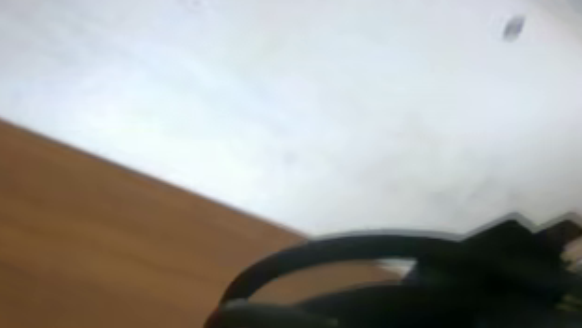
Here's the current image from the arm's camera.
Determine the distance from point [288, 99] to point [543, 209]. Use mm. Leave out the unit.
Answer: 384
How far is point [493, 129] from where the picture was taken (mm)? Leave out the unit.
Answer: 656
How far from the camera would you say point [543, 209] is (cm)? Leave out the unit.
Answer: 76.7
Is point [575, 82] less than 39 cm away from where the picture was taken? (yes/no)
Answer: no
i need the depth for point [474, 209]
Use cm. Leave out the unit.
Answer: 75.2
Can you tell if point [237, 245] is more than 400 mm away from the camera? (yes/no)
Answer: yes
